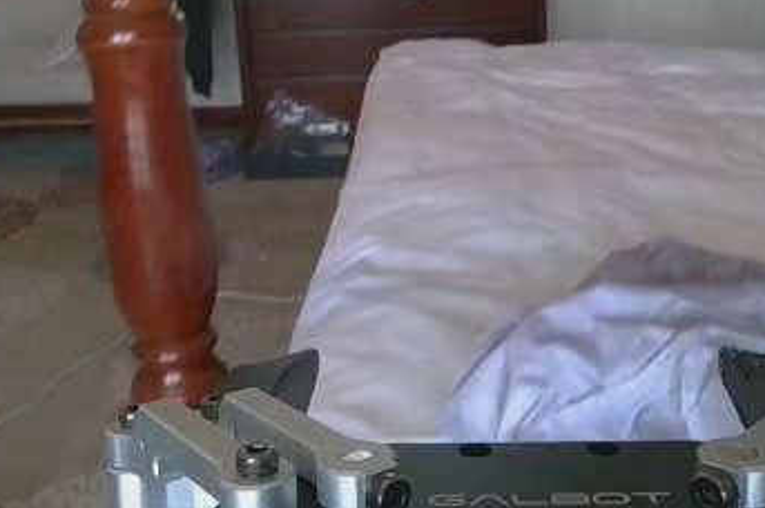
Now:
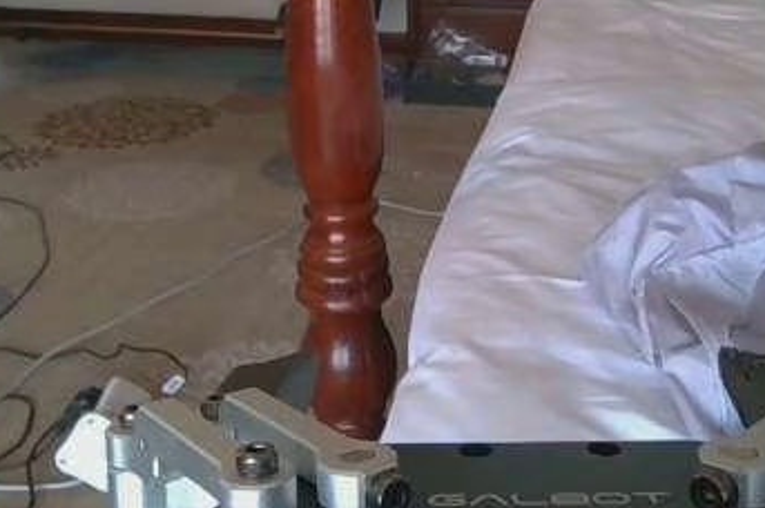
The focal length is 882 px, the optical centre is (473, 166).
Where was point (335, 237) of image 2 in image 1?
[170, 378]
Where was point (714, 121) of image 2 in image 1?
[565, 212]
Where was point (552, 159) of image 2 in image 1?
[401, 276]
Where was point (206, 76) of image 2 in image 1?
[24, 168]
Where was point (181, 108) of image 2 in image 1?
out of view
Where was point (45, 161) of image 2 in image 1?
out of view
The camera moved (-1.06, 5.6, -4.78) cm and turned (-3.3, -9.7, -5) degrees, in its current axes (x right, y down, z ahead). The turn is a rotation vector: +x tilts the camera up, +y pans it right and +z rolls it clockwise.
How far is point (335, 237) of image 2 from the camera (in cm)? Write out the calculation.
In image 1: (170, 378)
Lens distortion: small
Corrected for the turn = (170, 378) rotated by (3.3, 9.7, 5) degrees = (317, 298)
Disparity in y = 298 - 237 = 61 px
Pixels from centre = 298 - 166 = 132 px
Depth = (focal length × move down - pixels from centre × move ahead) / disparity = (882 × 5.6 - 132 × (-4.78)) / 61 = (4939.2 - (-630.96)) / 61 = 5570.16 / 61 = 91.3 cm
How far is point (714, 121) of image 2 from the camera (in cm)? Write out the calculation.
In image 1: (565, 212)
Lens distortion: small
Corrected for the turn = (565, 212) rotated by (3.3, 9.7, 5) degrees = (717, 177)
Disparity in y = 177 - 121 = 56 px
Pixels from centre = 177 - 166 = 11 px
Depth = (focal length × move down - pixels from centre × move ahead) / disparity = (882 × 5.6 - 11 × (-4.78)) / 56 = (4939.2 - (-52.58)) / 56 = 4991.78 / 56 = 89.1 cm
